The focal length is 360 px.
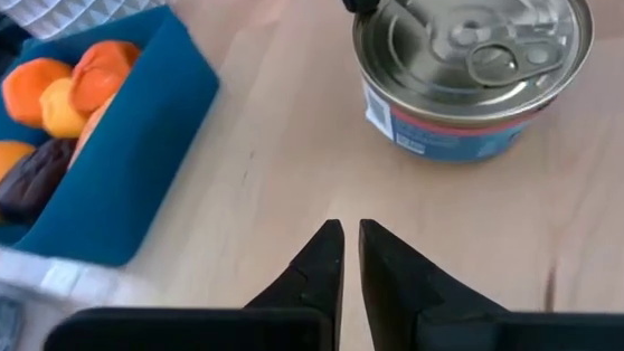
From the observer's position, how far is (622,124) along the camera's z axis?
16.2 cm

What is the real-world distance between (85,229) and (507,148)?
0.231 metres

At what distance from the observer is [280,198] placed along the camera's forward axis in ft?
0.709

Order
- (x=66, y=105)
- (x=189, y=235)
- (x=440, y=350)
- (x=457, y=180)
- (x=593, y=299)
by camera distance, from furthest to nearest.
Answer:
(x=66, y=105)
(x=189, y=235)
(x=457, y=180)
(x=593, y=299)
(x=440, y=350)

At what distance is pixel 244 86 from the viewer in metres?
0.287

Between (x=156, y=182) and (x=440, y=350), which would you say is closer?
(x=440, y=350)

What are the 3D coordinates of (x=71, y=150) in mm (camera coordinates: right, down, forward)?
(-179, -19, 266)

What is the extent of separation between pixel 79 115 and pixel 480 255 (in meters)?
0.297

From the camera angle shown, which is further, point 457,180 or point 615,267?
point 457,180

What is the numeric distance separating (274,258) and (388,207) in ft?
0.219

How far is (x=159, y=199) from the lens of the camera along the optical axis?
25.1 cm

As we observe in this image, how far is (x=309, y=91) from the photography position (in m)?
0.255

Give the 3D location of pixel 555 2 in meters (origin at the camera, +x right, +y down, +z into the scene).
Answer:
(0.093, -0.066, 0.136)

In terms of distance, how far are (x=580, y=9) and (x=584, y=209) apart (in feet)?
0.260

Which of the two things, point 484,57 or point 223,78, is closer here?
point 484,57

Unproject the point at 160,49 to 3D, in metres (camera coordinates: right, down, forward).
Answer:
(-0.100, -0.083, 0.237)

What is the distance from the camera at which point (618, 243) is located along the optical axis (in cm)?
14.0

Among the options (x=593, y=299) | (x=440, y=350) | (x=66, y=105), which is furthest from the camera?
(x=66, y=105)

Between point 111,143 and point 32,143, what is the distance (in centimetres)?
23.9

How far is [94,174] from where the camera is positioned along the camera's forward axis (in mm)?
207

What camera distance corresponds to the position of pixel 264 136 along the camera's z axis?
24.8 centimetres

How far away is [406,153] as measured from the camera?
0.198 m

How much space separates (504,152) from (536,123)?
0.072ft
